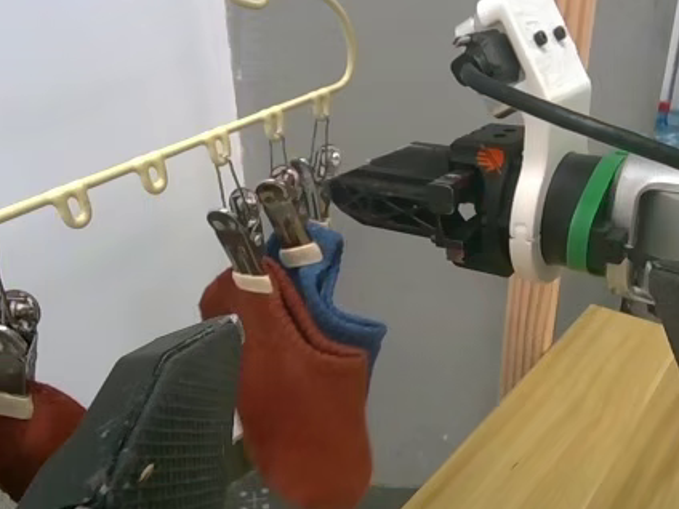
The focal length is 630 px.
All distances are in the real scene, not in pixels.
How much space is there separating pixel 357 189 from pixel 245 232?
0.06 meters

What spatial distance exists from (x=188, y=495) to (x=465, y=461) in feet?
1.41

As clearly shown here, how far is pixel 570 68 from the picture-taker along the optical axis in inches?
9.00

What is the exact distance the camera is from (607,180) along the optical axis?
233 millimetres

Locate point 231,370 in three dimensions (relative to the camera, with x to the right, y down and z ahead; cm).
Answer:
(-1.7, 1.9, 10.5)

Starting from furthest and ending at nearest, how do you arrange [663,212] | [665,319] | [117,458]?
[663,212] > [665,319] > [117,458]

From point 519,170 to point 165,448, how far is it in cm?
20.9

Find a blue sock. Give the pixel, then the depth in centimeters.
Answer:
[346,324], 28.3 centimeters

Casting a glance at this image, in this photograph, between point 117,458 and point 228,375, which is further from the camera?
point 228,375

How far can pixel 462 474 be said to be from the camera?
458 millimetres

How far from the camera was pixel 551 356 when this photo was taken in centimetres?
60.8

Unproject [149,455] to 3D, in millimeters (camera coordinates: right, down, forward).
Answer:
(-21, 23, 72)

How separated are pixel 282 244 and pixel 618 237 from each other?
138 millimetres

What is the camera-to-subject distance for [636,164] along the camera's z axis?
0.755 ft

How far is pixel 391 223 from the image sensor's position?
11.39 inches

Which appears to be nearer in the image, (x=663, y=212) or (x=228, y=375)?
(x=228, y=375)

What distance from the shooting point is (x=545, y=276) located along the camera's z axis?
25.9 centimetres

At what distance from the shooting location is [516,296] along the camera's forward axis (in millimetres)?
553
